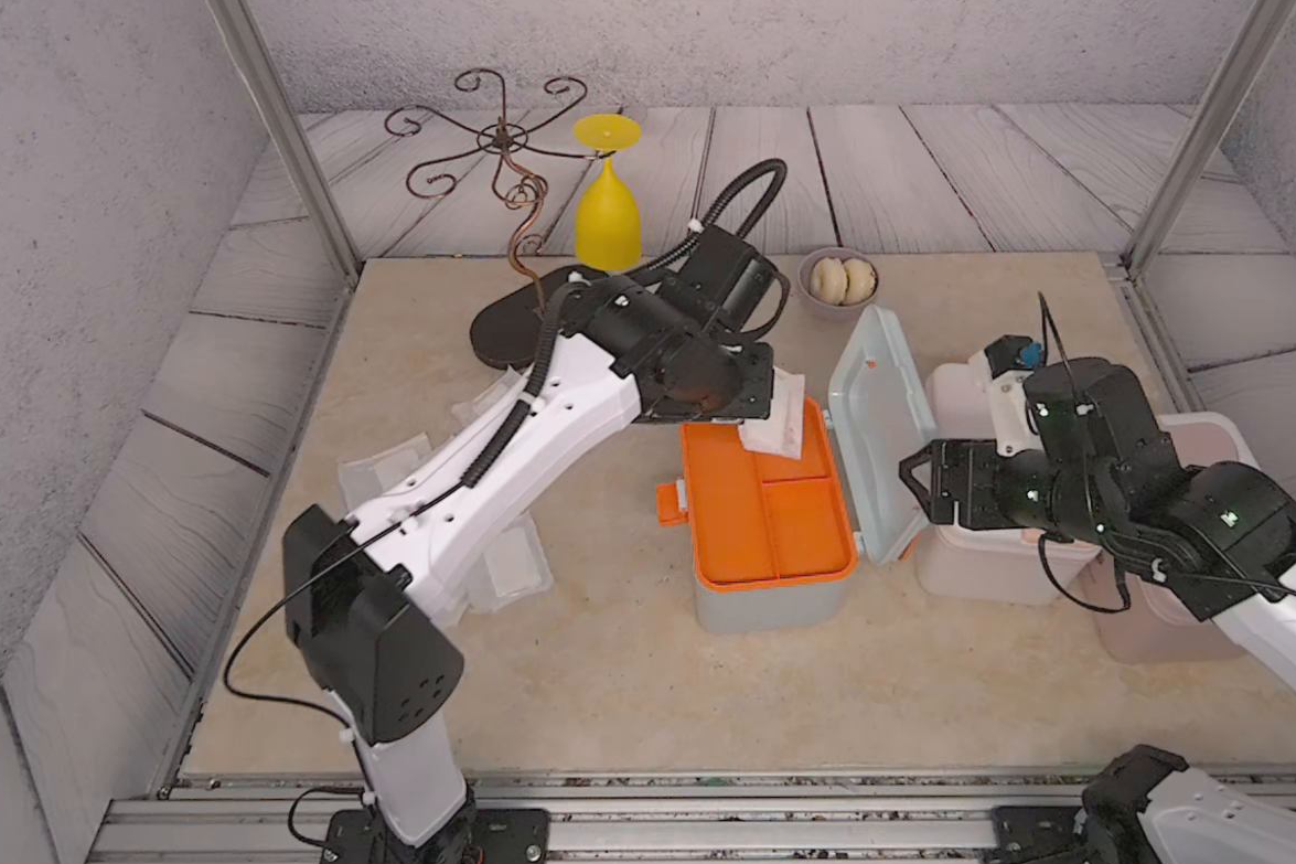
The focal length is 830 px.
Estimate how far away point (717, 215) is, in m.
0.614
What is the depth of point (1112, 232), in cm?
123.8
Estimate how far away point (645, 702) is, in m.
0.837
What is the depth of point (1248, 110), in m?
1.029
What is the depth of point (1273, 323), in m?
1.008
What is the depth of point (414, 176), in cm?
86.4
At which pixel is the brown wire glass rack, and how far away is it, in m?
(516, 320), 1.150 m
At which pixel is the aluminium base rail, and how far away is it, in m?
(718, 845), 0.755 m
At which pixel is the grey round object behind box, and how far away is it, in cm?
(835, 281), 112.6 cm
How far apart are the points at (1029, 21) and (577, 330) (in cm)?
75.0
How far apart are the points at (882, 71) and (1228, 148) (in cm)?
45.7
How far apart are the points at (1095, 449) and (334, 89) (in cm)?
96.0
